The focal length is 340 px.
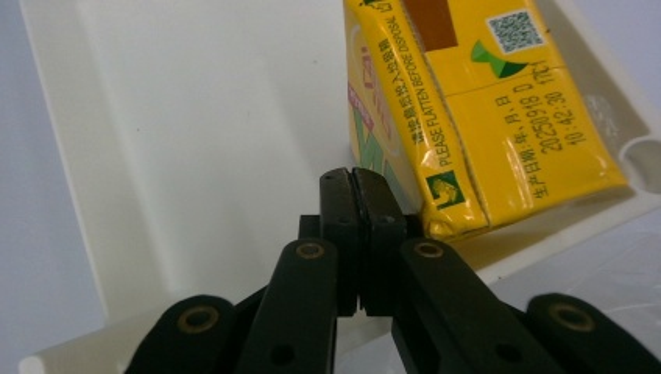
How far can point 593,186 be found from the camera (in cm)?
6.6

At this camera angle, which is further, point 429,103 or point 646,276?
point 646,276

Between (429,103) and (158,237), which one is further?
(158,237)

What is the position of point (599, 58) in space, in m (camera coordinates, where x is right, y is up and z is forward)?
(0.080, 0.038, 0.099)

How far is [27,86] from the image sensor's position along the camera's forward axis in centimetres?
21.2

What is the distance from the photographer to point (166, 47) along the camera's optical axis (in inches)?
8.15

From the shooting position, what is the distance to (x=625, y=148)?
9.4 centimetres

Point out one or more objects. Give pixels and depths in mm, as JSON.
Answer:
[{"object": "tray floor", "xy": [195, 117], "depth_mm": 194}, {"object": "carton", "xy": [474, 117], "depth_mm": 70}]

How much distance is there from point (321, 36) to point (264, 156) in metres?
0.080

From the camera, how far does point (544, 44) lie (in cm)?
7.2

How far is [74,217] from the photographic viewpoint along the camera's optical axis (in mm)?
188

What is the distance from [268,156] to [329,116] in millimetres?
40

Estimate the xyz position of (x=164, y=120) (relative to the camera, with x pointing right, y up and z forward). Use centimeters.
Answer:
(-9.6, 3.8, 19.6)

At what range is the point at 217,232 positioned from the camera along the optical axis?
7.00 inches

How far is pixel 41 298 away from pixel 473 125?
0.742ft

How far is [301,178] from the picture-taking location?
18.0cm

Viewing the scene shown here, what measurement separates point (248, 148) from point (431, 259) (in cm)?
13.9

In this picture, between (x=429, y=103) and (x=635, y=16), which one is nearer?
(x=429, y=103)
